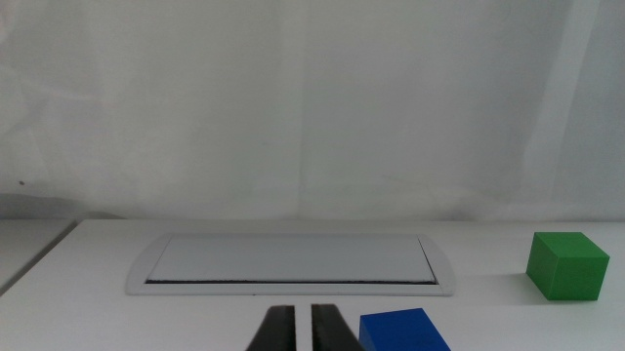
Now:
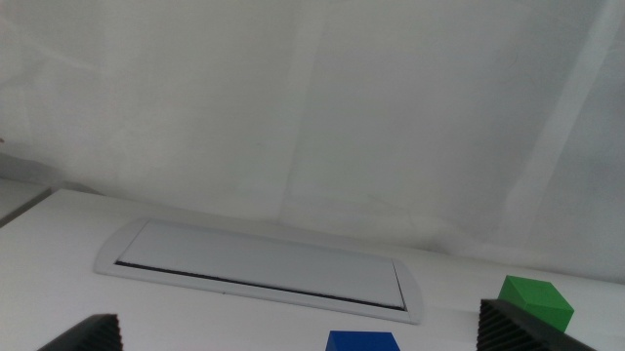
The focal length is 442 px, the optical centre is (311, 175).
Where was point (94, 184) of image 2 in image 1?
[115, 210]
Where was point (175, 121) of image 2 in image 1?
[180, 135]
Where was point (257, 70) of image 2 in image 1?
[250, 71]
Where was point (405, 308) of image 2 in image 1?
[436, 281]
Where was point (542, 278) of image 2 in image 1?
[572, 229]
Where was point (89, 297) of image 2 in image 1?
[125, 319]
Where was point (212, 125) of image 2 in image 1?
[216, 133]
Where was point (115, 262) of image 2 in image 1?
[146, 282]
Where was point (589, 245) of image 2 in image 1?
[617, 187]
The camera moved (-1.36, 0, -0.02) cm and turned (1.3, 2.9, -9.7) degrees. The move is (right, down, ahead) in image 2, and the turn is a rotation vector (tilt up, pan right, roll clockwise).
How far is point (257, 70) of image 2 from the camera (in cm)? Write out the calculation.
In image 1: (250, 71)
Lens distortion: small
Without the rotation = (250, 71) rotated by (-1.3, -2.9, 9.7) degrees = (245, 70)
Disparity in x = 245 − 257 = -12 px
Pixels from centre = 245 − 311 = -66 px
Depth = (focal length × move right − pixels from centre × move ahead) / disparity = (442 × (-1.36) − (-66) × (-0.02)) / (-12) = (-601.12 − 1.32) / (-12) = -602.44 / (-12) = 50.2 cm
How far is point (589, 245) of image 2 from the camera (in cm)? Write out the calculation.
In image 1: (617, 187)
Lens distortion: small
Without the rotation = (617, 187) rotated by (-1.3, -2.9, 9.7) degrees = (579, 244)
Disparity in x = 579 − 589 = -10 px
Pixels from centre = 579 − 311 = 268 px
Depth = (focal length × move right − pixels from centre × move ahead) / disparity = (442 × (-1.36) − 268 × (-0.02)) / (-10) = (-601.12 − (-5.36)) / (-10) = -595.76 / (-10) = 59.6 cm
